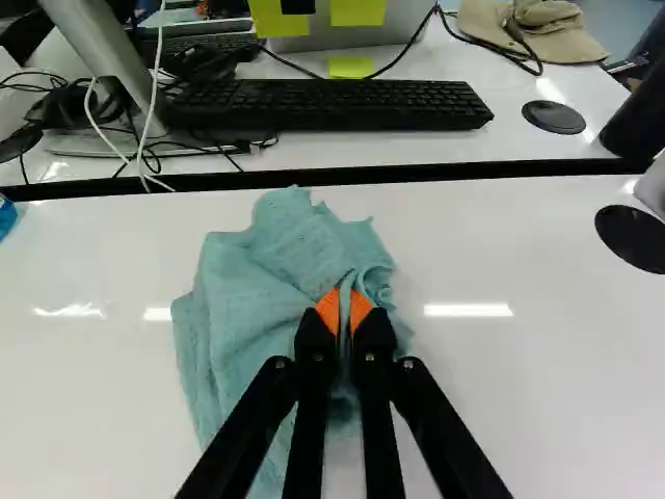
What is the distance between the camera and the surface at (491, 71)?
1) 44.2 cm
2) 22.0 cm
1)
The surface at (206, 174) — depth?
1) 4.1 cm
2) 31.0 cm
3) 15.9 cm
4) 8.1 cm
2)
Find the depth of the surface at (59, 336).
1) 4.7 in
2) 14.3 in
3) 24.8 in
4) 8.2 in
4)
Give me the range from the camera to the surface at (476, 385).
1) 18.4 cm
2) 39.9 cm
1)
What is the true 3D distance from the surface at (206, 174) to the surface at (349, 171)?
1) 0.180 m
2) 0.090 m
1)
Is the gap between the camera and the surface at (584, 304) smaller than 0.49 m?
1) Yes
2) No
1)
